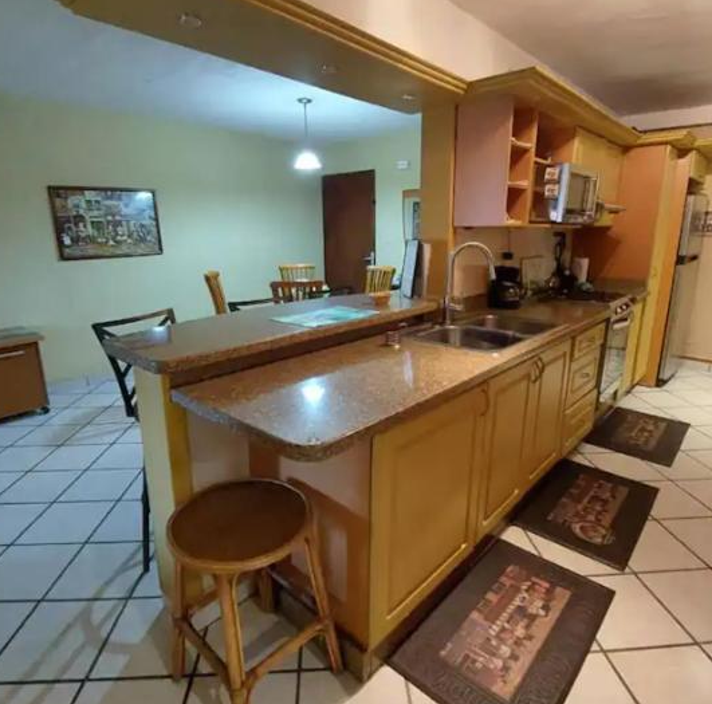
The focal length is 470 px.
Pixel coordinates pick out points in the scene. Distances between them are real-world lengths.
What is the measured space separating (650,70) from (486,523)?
280cm

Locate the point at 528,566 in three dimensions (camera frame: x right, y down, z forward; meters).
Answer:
(0.71, 0.88, 1.96)

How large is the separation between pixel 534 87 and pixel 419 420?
1.67 metres

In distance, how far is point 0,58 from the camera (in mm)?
2767

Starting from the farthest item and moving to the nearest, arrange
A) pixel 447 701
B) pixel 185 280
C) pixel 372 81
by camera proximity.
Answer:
pixel 185 280 → pixel 372 81 → pixel 447 701

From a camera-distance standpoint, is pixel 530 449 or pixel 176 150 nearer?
pixel 530 449

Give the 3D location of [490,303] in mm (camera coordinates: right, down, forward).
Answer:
(792, -287, 2801)

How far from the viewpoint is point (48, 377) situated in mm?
3979

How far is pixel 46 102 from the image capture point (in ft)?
11.9

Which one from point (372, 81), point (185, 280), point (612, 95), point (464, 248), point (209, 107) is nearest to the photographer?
point (372, 81)

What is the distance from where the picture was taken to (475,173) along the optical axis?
7.79 ft

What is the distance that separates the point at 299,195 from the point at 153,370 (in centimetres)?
482

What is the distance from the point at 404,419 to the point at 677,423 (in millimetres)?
2776

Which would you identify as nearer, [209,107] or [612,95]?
[612,95]

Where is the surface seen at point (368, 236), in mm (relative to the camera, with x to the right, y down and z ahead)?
(143, -1394, 5661)

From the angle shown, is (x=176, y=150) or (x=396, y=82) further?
(x=176, y=150)

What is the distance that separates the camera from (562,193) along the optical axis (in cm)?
250

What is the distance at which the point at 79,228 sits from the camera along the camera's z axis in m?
3.93

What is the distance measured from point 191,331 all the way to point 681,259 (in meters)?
3.37

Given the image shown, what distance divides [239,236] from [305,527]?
173 inches

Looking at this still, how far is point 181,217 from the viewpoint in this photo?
462 centimetres

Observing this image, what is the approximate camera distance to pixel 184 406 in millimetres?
1403

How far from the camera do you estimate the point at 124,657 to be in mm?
1541
